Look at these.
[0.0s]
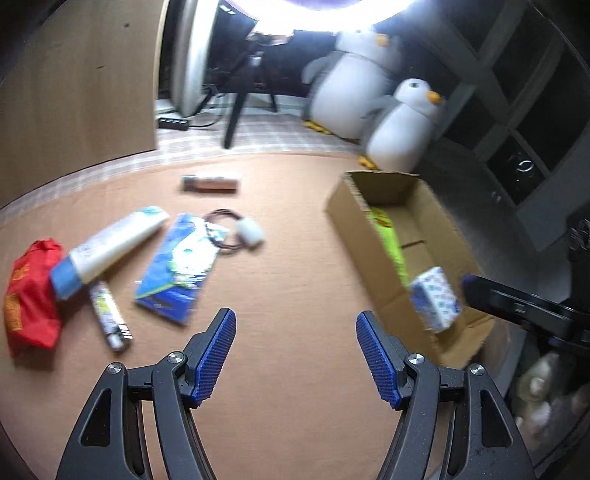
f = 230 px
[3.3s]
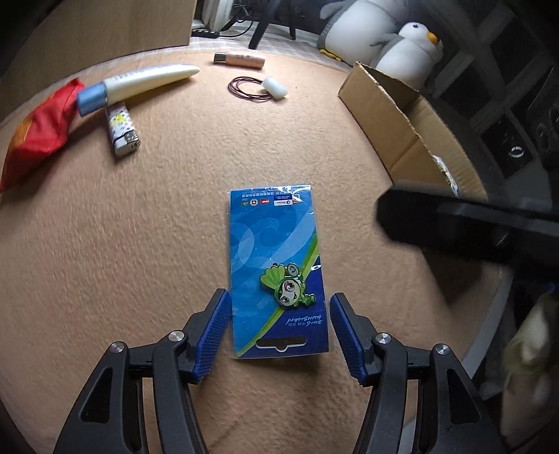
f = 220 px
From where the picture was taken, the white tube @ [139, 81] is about 13.4 centimetres away.
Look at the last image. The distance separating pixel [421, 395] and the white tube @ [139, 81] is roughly 30.1 centimetres.
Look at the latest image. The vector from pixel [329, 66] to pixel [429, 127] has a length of 22.2 centimetres.
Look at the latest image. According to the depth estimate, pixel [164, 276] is 11.7 centimetres from the camera.
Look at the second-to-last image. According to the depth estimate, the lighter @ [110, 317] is 14.7 centimetres from the camera.
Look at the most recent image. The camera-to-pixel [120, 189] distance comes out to 12.4 centimetres.
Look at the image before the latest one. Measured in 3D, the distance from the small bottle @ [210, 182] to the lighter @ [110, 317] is 18.9 centimetres.
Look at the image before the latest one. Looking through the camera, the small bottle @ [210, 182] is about 25.4 centimetres away.
